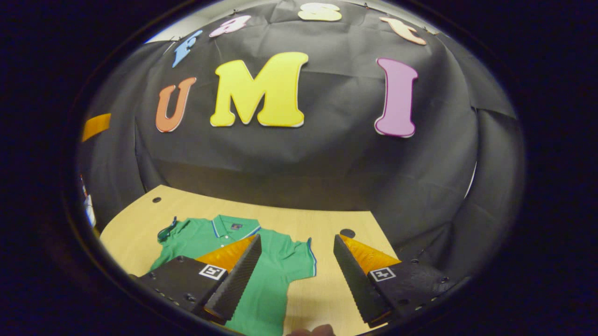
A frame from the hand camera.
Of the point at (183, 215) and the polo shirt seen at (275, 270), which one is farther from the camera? The point at (183, 215) is the farther one.
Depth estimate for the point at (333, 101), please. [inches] About 15.3 in from the camera.
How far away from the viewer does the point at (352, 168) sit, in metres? I'd estimate 0.471 m.
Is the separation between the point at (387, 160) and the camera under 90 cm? yes
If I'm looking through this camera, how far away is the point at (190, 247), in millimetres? It's roughly 286 mm from the lens.
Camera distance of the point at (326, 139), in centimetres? Roughly 42.9 cm.
